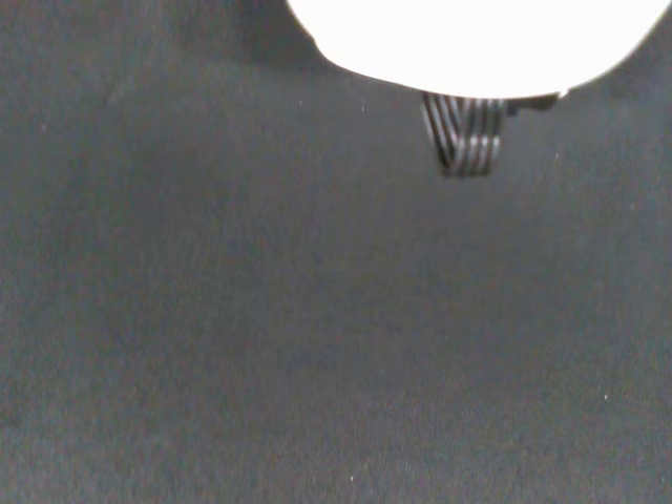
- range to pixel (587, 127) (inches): 10.3
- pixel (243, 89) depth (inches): 10.5
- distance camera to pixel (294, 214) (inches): 10.1
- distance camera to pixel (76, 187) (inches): 10.3
